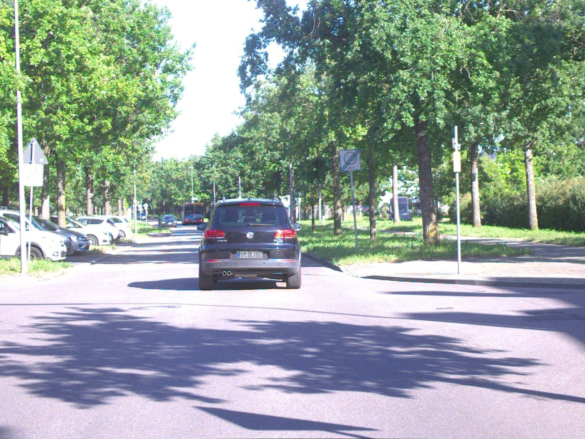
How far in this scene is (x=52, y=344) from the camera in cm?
1358

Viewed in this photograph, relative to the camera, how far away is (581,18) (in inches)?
1448

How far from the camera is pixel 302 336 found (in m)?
13.6

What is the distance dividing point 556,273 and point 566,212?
34.5m

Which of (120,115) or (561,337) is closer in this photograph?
(561,337)

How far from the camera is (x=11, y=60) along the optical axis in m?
33.2

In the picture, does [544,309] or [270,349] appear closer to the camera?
[270,349]

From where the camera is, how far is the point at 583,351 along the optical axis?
11.9m

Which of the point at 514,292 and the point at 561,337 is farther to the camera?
the point at 514,292

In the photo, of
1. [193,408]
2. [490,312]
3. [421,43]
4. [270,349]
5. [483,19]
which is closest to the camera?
[193,408]

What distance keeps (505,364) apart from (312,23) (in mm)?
25350

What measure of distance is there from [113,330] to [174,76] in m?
34.4

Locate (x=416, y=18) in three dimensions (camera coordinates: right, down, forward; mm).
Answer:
(3178, -5111, 31996)

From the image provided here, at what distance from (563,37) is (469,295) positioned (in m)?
16.6

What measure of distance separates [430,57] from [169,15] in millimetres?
20871

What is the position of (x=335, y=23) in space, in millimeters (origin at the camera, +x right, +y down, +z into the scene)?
(1205, -5423, 34875)

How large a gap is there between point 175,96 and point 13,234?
14.8m

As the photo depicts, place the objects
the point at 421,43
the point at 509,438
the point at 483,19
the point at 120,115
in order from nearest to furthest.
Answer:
the point at 509,438 < the point at 421,43 < the point at 483,19 < the point at 120,115

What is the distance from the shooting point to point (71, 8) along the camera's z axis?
32904mm

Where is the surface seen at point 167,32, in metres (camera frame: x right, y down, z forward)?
(-4.81, -7.12, 48.10)

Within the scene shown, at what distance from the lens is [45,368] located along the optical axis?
11.6 m

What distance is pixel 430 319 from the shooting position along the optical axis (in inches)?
599

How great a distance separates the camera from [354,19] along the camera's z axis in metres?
35.6
